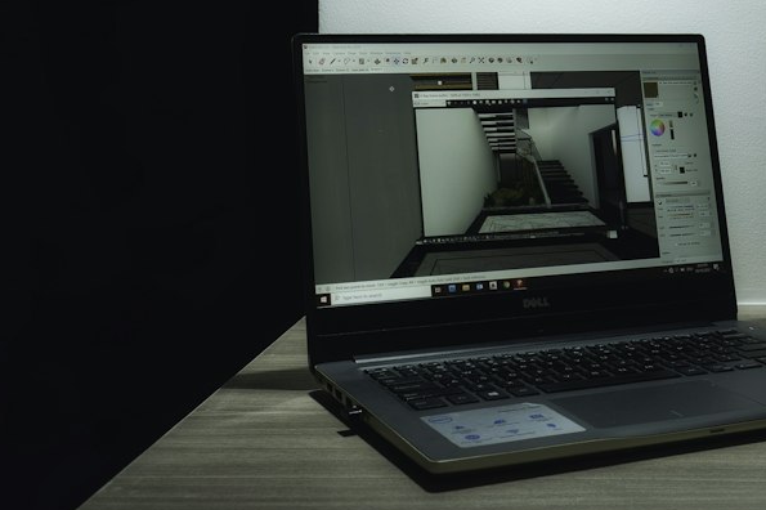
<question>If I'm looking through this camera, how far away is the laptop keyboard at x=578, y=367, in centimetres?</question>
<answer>87.9 centimetres</answer>
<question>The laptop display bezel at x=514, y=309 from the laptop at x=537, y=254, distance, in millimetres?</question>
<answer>45 millimetres</answer>
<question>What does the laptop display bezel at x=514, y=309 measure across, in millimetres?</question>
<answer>300 millimetres</answer>
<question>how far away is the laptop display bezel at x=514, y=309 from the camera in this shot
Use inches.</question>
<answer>38.8 inches</answer>
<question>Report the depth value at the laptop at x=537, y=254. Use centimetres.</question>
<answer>100.8 centimetres</answer>
